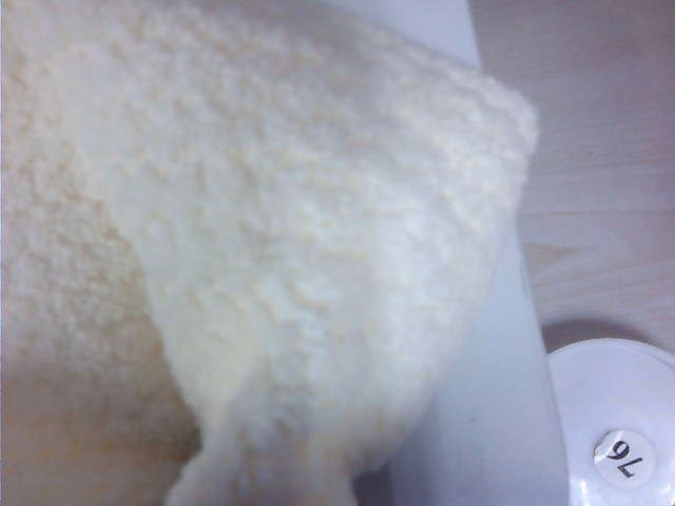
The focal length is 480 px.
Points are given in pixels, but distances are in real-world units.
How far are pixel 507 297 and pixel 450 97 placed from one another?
0.167 ft

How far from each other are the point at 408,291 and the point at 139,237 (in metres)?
0.07

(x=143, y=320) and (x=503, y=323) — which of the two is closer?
(x=503, y=323)

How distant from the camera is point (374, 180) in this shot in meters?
0.11

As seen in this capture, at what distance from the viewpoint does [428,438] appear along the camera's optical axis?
0.340ft

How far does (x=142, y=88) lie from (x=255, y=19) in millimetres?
33

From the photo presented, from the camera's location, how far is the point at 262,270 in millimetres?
100

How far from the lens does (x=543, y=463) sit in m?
0.10

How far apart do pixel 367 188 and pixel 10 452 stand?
0.12 metres

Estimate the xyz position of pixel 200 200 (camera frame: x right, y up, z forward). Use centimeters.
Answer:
(-3.3, 1.2, 11.0)

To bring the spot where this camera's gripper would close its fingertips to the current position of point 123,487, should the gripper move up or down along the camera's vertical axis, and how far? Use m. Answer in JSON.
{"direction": "down", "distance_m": 0.023}

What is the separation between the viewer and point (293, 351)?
9.4cm

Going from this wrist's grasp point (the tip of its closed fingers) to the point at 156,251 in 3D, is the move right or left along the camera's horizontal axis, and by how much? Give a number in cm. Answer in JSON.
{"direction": "left", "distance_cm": 3.6}

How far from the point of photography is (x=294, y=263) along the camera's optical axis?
3.97 inches

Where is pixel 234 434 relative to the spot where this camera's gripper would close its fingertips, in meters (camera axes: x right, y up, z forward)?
(-0.011, 0.004, -0.010)

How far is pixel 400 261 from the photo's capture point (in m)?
0.11

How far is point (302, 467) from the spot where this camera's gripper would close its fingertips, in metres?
0.01

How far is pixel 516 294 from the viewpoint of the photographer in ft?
0.36

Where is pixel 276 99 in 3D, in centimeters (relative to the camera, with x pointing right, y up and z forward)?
(-1.6, 3.6, 11.4)

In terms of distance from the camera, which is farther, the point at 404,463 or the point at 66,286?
the point at 66,286

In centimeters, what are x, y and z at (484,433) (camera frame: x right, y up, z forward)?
(3.0, -3.9, 10.2)

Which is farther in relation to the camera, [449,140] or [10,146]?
[10,146]

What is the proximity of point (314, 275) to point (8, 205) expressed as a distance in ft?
0.34

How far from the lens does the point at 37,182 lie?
0.468ft

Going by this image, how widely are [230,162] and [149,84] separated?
0.109ft
